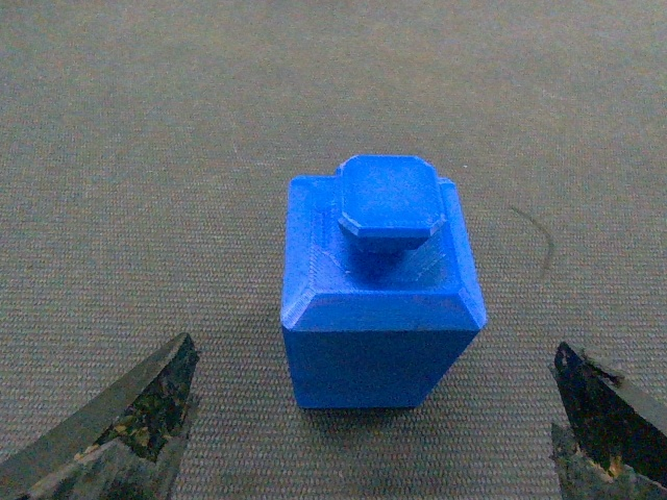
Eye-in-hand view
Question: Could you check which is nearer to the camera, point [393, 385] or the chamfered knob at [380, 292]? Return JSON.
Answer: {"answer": "chamfered knob at [380, 292]"}

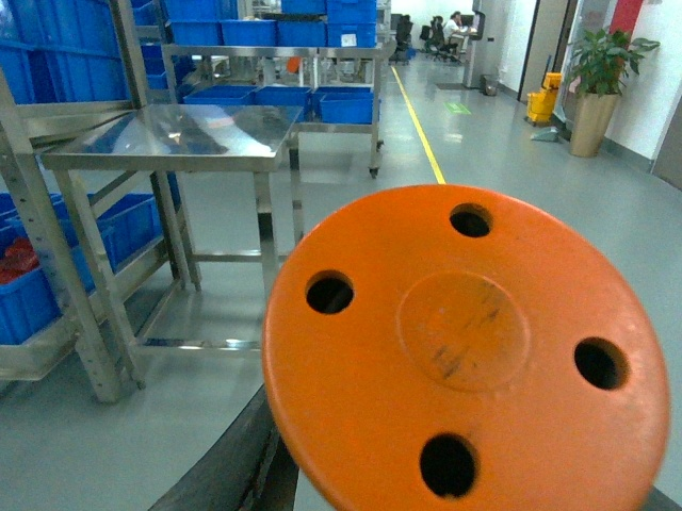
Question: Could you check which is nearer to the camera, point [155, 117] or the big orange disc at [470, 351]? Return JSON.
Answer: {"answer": "big orange disc at [470, 351]"}

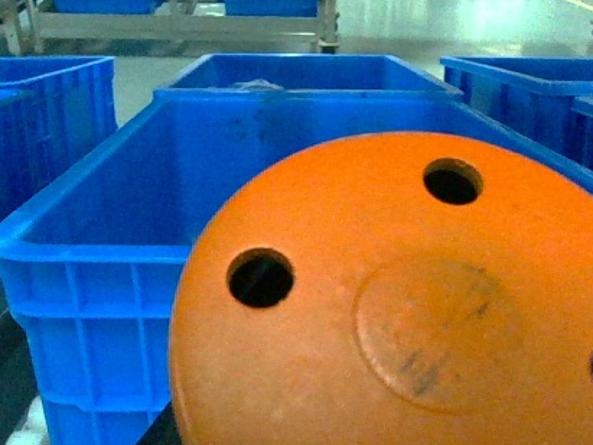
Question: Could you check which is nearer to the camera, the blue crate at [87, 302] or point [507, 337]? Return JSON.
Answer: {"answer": "point [507, 337]"}

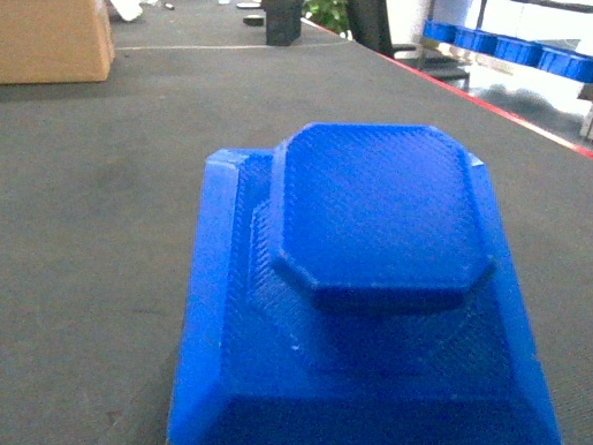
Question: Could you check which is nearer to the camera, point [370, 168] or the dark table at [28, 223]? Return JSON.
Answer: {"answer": "point [370, 168]"}

